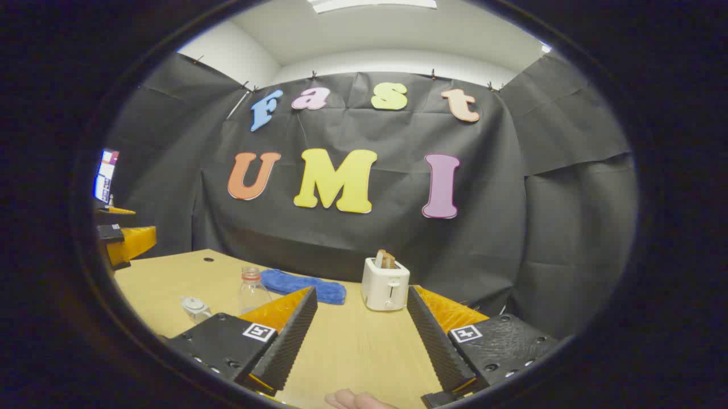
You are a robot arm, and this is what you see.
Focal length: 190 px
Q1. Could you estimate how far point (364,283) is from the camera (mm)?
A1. 621

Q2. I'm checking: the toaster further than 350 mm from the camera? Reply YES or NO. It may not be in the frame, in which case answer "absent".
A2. YES.

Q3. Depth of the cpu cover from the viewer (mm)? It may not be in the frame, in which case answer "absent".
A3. absent

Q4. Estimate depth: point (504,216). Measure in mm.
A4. 587

